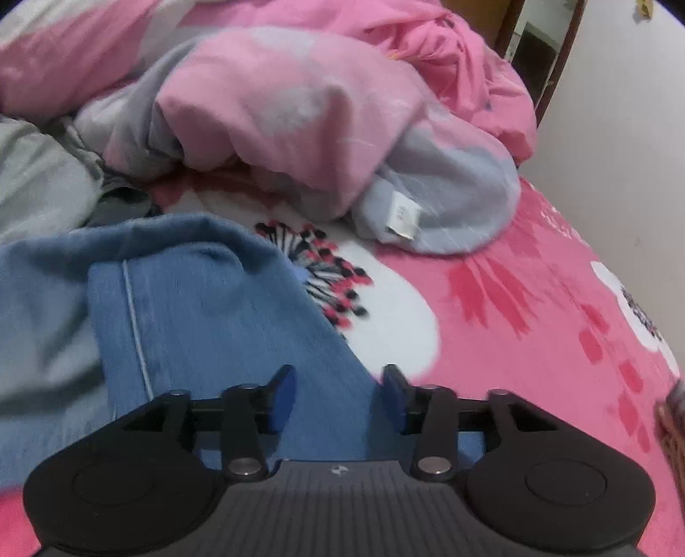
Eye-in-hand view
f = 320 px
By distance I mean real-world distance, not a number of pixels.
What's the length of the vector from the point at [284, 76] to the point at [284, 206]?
About 12.7 cm
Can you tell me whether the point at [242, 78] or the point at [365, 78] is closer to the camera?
The point at [242, 78]
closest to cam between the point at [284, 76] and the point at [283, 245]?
The point at [284, 76]
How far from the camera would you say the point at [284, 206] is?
About 28.7 cm
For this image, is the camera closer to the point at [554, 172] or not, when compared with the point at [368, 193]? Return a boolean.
False
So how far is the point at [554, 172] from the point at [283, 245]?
About 164.2 cm
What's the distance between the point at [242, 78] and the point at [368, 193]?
About 13.2 cm
